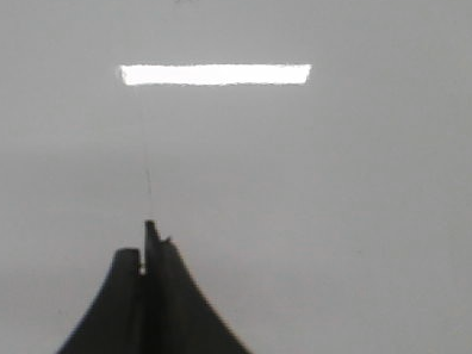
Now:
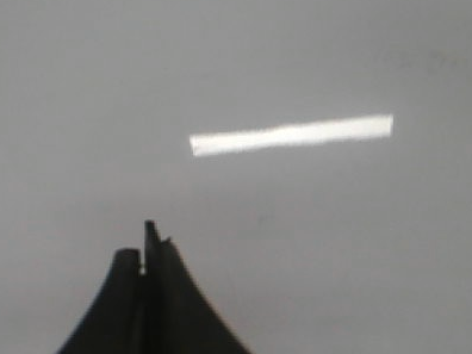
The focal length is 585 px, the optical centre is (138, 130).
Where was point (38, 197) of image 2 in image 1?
out of view
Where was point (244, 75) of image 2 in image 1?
out of view
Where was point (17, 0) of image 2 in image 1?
out of view
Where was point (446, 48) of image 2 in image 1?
out of view
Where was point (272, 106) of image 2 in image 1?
out of view
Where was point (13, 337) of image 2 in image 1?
out of view
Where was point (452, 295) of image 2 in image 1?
[377, 100]
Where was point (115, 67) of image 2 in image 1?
out of view
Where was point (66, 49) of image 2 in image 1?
out of view
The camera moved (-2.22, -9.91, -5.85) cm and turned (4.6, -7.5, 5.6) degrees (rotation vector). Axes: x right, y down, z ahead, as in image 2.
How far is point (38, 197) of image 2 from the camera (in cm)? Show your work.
In image 1: out of view, so can't triangulate
Depth by eye ≈ 40.1 cm
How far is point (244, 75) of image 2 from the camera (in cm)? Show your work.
In image 1: out of view, so can't triangulate
Depth by eye ≈ 38.4 cm
